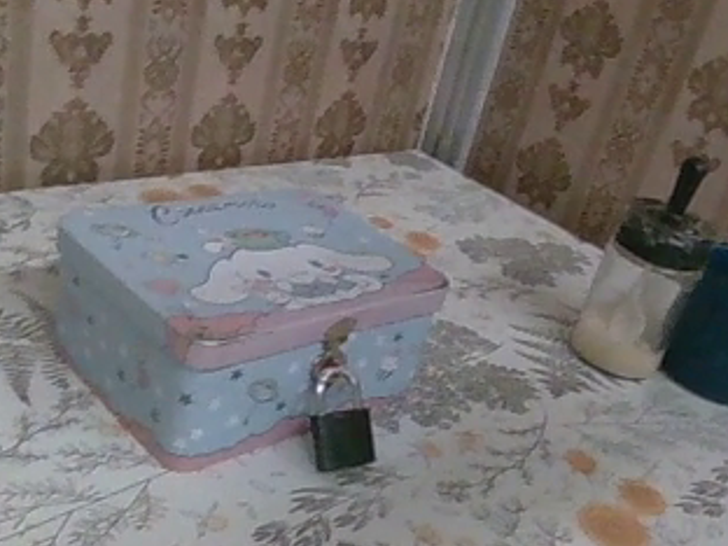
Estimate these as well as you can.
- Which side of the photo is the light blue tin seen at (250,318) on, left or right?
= left
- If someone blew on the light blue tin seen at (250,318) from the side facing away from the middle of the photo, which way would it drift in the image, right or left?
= right
